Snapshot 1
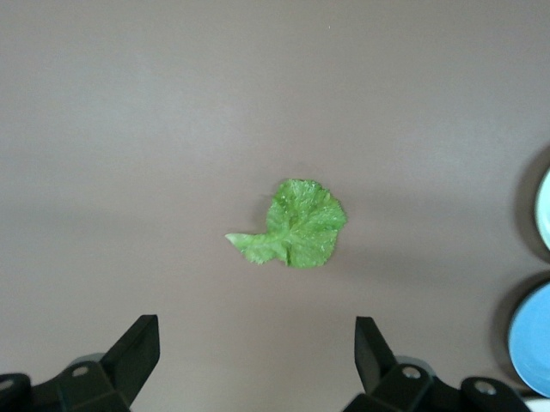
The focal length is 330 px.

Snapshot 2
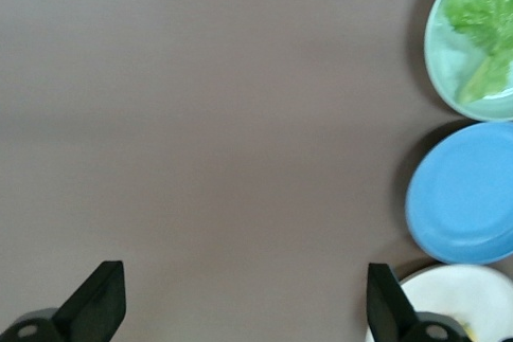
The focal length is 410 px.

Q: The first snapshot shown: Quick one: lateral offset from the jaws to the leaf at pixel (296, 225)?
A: right by 37 mm
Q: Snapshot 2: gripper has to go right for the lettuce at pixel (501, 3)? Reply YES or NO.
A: YES
